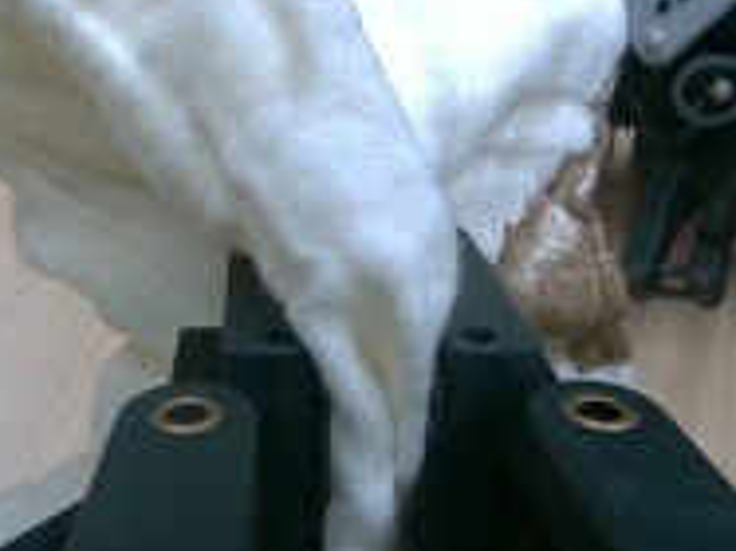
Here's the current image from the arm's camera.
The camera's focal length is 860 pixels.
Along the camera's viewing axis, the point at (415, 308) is 9 centimetres out.
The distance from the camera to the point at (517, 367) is 8 centimetres.
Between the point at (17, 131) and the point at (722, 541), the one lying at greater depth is the point at (17, 131).
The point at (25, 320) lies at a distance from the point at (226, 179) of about 22 centimetres.
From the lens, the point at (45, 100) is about 10 centimetres away.
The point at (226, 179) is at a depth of 9 centimetres.
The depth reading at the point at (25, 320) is 28 centimetres.
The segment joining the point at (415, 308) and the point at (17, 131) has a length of 6 centimetres.
